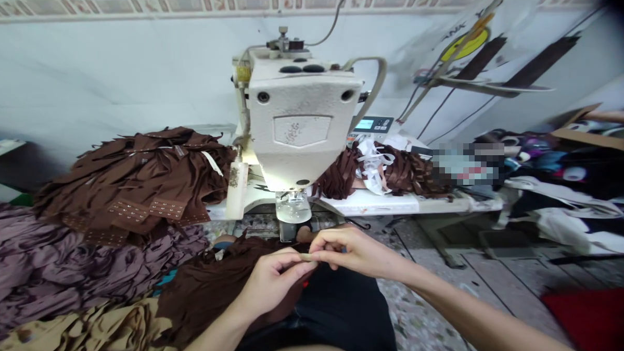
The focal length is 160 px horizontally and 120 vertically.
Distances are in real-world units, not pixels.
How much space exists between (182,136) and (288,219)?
482 millimetres

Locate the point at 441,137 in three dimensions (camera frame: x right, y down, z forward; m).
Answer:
(0.704, -0.277, 1.115)

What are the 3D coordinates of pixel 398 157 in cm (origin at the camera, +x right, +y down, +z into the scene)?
(26.3, -7.2, 59.1)

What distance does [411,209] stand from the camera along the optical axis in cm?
54.0

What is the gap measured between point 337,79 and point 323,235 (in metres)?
0.26

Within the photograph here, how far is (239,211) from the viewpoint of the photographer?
0.18 metres

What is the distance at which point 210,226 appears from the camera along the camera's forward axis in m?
1.06

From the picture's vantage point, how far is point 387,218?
1.11m

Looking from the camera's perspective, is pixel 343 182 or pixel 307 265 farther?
pixel 343 182

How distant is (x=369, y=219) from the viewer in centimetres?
128.3

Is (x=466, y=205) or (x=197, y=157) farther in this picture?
(x=466, y=205)

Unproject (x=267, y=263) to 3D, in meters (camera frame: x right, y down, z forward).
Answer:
(-0.069, 0.187, 0.245)

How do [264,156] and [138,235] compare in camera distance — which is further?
[138,235]

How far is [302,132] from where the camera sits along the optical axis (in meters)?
0.15

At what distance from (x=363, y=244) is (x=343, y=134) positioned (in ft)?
0.68

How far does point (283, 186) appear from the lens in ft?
0.73

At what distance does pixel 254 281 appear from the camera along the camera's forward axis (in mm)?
229

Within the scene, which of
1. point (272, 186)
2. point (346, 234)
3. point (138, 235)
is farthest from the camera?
point (138, 235)

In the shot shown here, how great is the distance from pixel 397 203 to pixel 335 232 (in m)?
0.33

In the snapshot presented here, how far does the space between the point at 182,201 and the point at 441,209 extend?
2.261 ft

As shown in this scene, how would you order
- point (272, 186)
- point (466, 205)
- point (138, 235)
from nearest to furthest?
point (272, 186) < point (138, 235) < point (466, 205)

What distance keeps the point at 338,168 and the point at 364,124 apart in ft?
0.90

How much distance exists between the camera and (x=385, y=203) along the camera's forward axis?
20.61 inches
